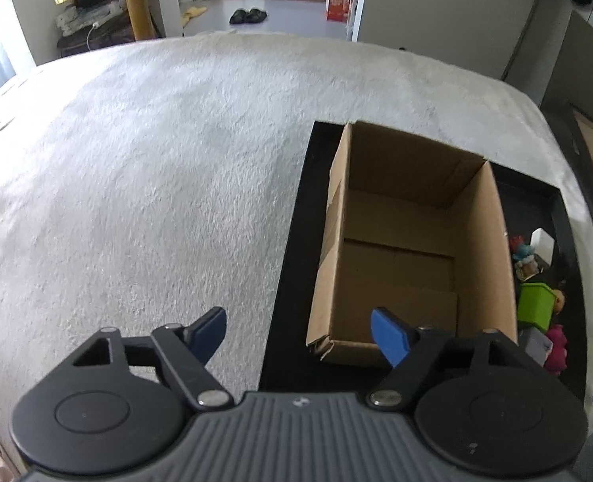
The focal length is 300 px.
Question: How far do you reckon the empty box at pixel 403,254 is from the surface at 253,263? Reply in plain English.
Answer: Roughly 14.8 centimetres in a straight line.

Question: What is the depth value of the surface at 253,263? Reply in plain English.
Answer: 28.3 centimetres from the camera.

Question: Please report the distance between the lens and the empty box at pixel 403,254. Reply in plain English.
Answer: Maybe 27.9 centimetres.

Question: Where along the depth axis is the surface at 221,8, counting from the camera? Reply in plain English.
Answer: It's roughly 177.5 centimetres from the lens.

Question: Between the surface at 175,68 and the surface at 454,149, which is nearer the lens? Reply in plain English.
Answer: Looks like the surface at 454,149.

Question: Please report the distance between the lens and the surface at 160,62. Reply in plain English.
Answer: Roughly 50.5 centimetres from the viewpoint.

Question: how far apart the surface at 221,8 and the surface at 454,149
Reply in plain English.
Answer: 247.3 centimetres

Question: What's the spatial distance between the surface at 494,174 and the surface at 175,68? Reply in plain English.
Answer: Around 59.9 centimetres.

